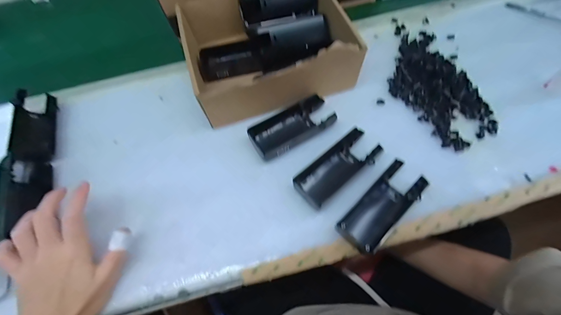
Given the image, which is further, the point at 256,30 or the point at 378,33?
the point at 378,33

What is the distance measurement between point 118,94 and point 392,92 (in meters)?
0.40

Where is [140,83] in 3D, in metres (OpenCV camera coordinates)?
(-0.215, -0.114, 0.401)

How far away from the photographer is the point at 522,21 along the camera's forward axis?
405 mm

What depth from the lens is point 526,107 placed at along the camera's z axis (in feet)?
1.19

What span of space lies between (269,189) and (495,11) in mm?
464

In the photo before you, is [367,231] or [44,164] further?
[44,164]

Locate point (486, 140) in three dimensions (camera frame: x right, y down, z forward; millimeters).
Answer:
(251, -21, 320)

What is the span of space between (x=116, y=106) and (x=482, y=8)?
59.7 centimetres

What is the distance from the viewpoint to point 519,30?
401mm

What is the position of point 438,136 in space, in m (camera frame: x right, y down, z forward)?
(0.196, -0.026, 0.325)

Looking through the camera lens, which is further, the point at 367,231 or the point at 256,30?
the point at 256,30

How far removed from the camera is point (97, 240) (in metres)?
0.28

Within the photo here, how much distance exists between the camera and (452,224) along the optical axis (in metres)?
0.29

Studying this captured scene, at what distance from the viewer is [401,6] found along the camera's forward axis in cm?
44.2

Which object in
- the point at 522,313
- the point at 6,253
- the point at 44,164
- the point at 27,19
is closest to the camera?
the point at 6,253

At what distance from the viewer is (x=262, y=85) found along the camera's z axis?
30.7 centimetres

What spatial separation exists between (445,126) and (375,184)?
12.2 centimetres

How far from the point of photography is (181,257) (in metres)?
0.28

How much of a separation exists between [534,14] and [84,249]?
681mm

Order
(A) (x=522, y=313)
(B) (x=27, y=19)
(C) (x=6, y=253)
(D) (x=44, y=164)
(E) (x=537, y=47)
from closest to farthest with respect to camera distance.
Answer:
(C) (x=6, y=253), (A) (x=522, y=313), (D) (x=44, y=164), (E) (x=537, y=47), (B) (x=27, y=19)

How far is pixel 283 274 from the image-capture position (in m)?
0.28

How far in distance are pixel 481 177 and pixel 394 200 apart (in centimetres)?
10.8
